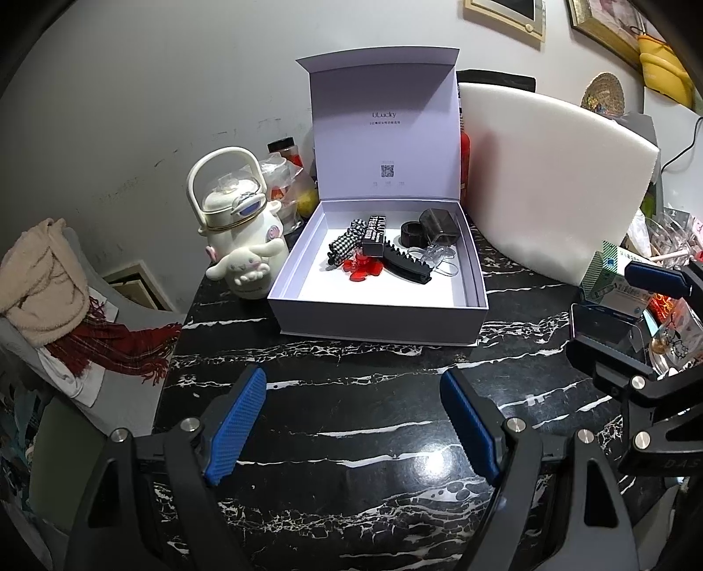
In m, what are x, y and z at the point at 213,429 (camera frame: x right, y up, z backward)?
(-0.043, -0.041, -0.069)

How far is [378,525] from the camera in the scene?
15.8cm

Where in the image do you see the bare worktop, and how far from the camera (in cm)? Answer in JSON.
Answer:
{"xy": [352, 409], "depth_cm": 23.9}

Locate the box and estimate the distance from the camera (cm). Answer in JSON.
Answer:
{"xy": [378, 308], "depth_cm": 25.1}

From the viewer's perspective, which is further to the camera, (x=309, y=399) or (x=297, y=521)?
(x=309, y=399)

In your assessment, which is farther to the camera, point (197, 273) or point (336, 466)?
point (197, 273)

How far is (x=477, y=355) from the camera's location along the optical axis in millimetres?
260

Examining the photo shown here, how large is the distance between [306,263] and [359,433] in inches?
9.33

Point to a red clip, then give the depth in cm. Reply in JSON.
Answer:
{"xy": [363, 268], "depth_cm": 36.3}

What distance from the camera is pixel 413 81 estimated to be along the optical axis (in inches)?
11.53

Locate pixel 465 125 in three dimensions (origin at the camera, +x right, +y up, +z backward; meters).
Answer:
(0.197, 0.294, -0.362)

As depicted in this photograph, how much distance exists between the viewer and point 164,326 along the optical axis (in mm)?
721

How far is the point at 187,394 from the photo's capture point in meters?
0.263

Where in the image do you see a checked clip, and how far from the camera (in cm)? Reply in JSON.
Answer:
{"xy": [347, 242], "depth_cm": 36.7}

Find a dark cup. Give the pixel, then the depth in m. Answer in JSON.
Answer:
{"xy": [440, 226], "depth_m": 0.337}

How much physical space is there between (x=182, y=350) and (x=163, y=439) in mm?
304

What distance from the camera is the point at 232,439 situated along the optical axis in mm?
74

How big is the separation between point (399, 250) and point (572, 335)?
0.863ft

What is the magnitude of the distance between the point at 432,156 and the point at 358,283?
0.221m

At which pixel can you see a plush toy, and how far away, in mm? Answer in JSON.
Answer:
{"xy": [246, 268], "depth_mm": 288}

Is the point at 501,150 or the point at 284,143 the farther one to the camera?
the point at 284,143

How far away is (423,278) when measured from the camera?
33.4 centimetres

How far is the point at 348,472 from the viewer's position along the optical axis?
19.6 centimetres
